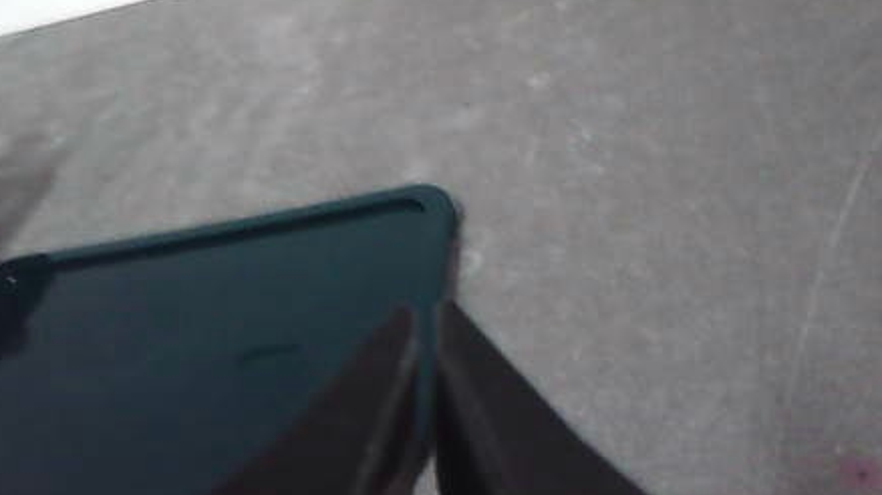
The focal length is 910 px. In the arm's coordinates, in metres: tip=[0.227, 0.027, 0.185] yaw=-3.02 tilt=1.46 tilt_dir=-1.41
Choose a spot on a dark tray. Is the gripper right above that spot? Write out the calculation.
Dark tray: at (145, 371)
Spot straight below the gripper: below the image
Error right in the image ≈ -0.175 m
Error up in the image ≈ 0.195 m
Image right, in the arm's axes = (cos(yaw), sin(yaw)) = (cos(-3.02), sin(-3.02)) = (-0.993, -0.121)
Image up, in the arm's axes = (-sin(yaw), cos(yaw)) = (0.121, -0.993)
Move = error right · image right + error up · image up = -0.175 · (-0.993, -0.121) + 0.195 · (0.121, -0.993) = (0.197, -0.172) m
Goal = tip + move = (0.227, 0.027) + (0.197, -0.172) = (0.424, -0.145) m
Distance to move = √(0.197² + (-0.172)²) = 0.262 m
Lined up (within 0.02 m)? 0.262 ≥ 0.02, so no
